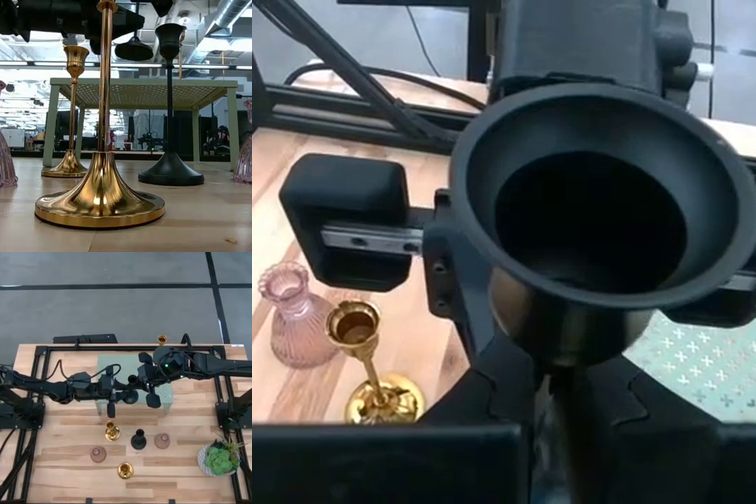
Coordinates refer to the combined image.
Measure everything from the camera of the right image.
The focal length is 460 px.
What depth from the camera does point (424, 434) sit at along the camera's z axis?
0.035 meters

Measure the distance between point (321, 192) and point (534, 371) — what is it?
0.100m

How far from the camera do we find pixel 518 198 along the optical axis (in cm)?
8.2

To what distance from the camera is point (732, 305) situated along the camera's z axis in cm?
16.1

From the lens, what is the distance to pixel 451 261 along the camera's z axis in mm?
145

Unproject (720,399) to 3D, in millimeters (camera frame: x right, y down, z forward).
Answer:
(126, 86, 265)

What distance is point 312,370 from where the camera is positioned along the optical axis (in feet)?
1.349

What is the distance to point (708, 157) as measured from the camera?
2.79 inches

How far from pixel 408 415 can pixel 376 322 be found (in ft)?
0.476

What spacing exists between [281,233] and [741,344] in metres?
0.461

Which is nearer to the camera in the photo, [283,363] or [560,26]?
[560,26]

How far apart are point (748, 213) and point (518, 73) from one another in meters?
0.077

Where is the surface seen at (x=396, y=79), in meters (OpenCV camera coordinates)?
(-0.165, -0.266, 0.699)

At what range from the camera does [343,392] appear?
40.1 centimetres

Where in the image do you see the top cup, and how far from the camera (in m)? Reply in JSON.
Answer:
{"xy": [571, 325], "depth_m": 0.063}

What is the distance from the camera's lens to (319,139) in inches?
24.01

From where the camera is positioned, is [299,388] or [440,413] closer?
[440,413]

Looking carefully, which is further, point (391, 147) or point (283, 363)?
point (391, 147)
